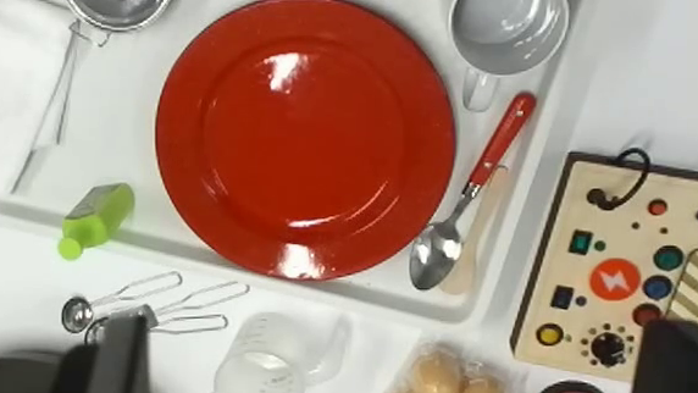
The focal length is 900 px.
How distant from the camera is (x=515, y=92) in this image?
0.757 meters

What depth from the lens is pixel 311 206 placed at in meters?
0.808

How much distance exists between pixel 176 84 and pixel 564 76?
31.6 cm

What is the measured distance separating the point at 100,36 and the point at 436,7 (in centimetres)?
28.5

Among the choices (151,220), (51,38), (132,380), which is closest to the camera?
(132,380)

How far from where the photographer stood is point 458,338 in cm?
85.1

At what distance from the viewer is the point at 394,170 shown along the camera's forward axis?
2.585ft

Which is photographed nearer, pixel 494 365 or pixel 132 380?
pixel 132 380

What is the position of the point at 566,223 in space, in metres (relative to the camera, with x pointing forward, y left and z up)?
(0.774, -0.177, -0.024)

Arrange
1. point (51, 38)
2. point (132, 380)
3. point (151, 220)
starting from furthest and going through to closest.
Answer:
1. point (151, 220)
2. point (51, 38)
3. point (132, 380)

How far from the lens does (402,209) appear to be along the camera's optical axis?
79.4 centimetres

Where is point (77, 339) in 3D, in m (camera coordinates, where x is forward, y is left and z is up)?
(0.901, 0.283, -0.150)

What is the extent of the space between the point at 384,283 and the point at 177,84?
0.264 metres

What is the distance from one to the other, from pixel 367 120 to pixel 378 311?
18.6 cm

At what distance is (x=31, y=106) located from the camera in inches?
30.36

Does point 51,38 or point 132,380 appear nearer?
point 132,380

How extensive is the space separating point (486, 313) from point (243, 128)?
0.276 metres

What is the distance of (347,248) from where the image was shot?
813 mm

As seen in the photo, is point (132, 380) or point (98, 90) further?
point (98, 90)

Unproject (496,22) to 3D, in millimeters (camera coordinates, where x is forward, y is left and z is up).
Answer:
(721, -110, 133)

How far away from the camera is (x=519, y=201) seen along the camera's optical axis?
0.774m

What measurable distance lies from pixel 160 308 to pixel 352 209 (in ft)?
0.751

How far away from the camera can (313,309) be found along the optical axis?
2.820 ft
